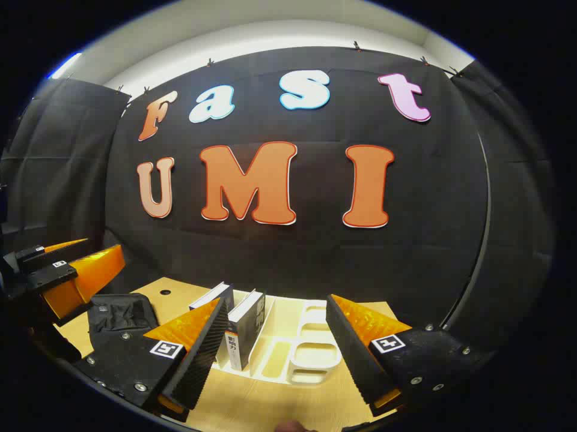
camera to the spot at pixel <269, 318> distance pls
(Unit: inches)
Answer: 19.4 in
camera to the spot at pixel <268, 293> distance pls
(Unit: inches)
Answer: 30.1 in
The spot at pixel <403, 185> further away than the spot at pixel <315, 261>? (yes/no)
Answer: no
